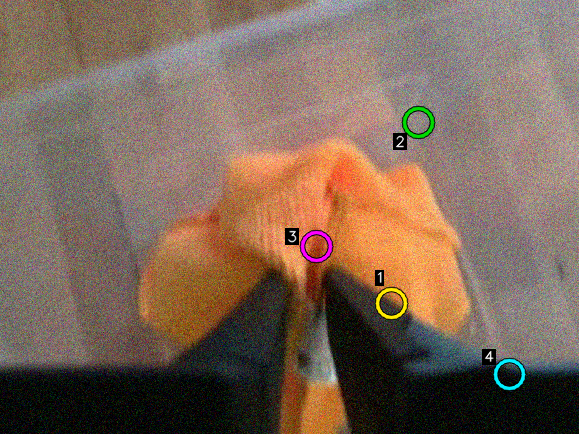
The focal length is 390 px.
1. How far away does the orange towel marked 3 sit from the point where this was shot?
I'd estimate 10.6 centimeters.
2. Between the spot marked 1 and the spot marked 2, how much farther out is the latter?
It's 19.1 centimeters deeper.
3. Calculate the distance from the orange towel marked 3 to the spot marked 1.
Roughly 2.9 centimeters in a straight line.
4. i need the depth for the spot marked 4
It's 3.6 centimeters away.
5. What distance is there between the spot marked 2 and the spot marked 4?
Roughly 25.9 centimeters.
